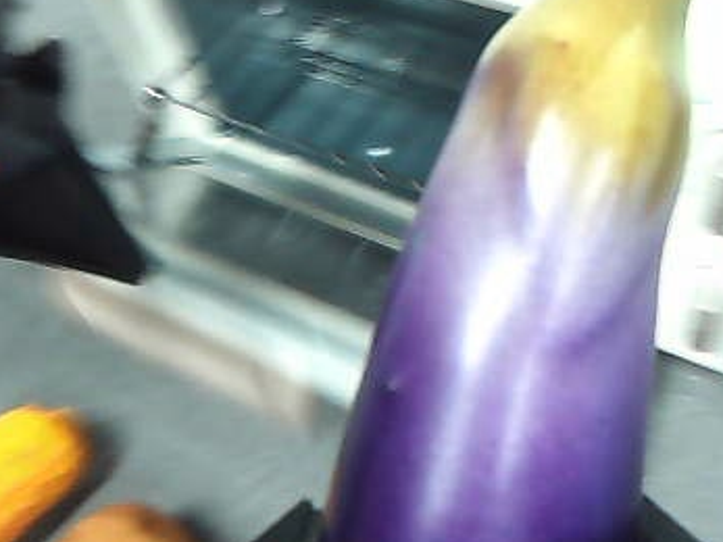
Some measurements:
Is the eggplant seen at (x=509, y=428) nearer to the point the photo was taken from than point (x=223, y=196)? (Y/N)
Y
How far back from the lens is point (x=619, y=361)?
8.9 cm
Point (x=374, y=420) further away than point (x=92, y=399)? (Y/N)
N
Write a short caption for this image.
A glossy purple eggplant up close over a grey surface.
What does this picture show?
A shiny purple eggplant with a yellowish top is seen up close above a grey surface, with a metallic, glass-fronted object blurred behind it and orange items in the lower left corner.
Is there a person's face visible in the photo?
No, there isn't.
